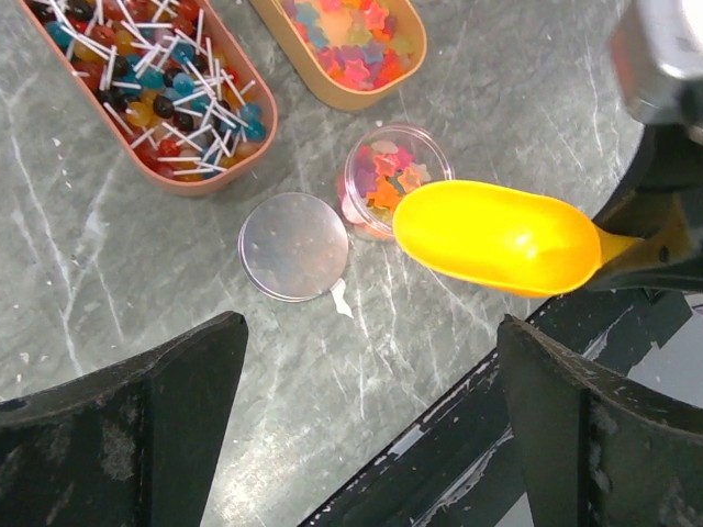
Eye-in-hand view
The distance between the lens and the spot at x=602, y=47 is 50 centimeters.
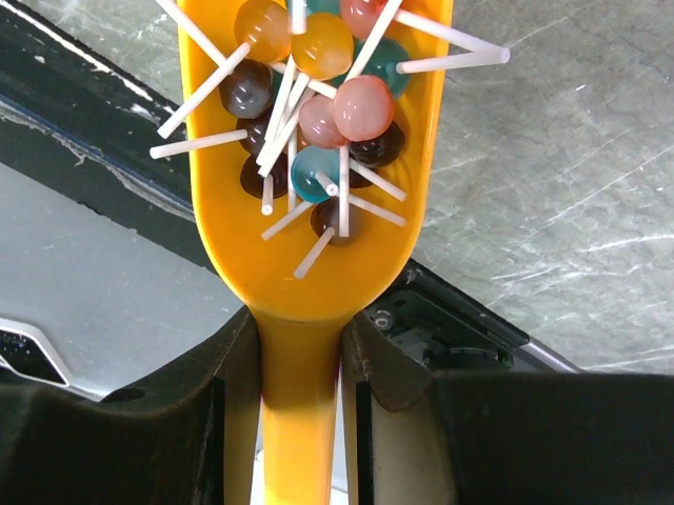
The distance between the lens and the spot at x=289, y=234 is 13 centimeters.
